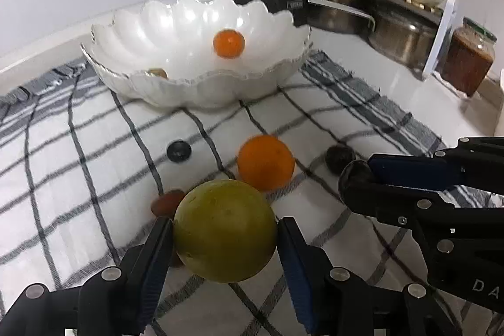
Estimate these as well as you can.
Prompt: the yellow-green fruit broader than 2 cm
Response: Yes

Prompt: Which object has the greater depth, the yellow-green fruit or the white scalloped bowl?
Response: The white scalloped bowl

